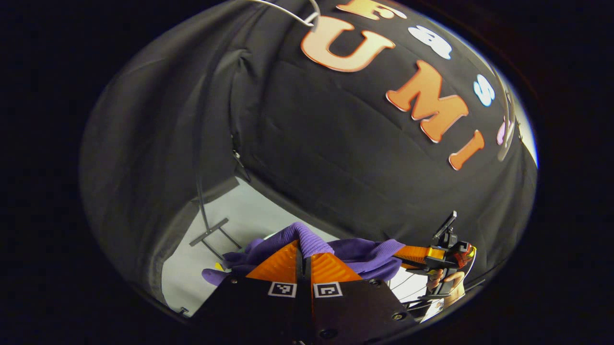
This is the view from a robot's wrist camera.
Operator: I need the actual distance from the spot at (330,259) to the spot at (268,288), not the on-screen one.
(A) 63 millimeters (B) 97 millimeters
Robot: (A) 63 millimeters
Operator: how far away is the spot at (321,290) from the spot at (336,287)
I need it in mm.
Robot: 10 millimeters.
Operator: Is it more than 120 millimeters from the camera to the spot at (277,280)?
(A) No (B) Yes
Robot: (A) No
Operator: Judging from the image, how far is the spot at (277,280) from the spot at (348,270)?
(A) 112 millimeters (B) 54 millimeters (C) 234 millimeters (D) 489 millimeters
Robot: (B) 54 millimeters
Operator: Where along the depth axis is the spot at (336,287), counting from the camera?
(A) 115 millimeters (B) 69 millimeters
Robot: (B) 69 millimeters
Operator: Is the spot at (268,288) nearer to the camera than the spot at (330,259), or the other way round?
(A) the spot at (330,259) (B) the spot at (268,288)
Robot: (B) the spot at (268,288)
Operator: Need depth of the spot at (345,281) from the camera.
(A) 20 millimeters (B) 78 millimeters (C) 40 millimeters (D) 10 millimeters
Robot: (B) 78 millimeters
